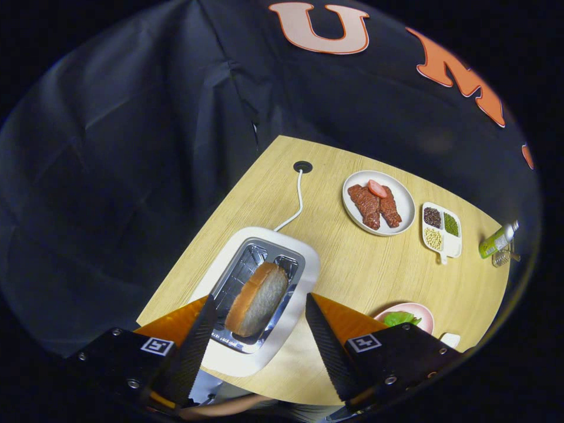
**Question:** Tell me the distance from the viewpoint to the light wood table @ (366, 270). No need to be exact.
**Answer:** About 36 centimeters

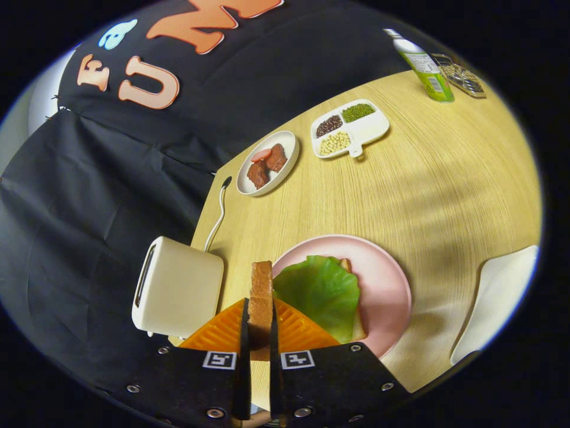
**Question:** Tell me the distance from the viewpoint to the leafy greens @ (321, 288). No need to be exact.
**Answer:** About 20 centimeters

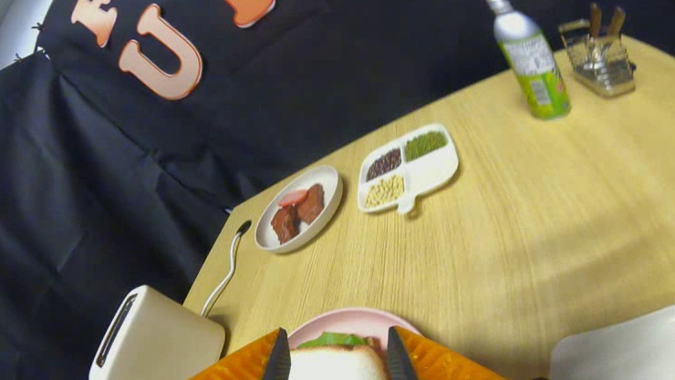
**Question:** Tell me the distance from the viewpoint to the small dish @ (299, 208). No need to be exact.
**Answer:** About 53 centimeters

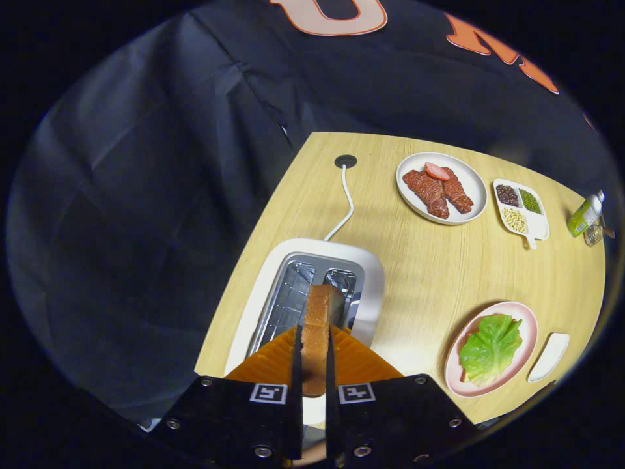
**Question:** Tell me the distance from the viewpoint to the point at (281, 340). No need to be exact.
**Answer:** About 12 centimeters

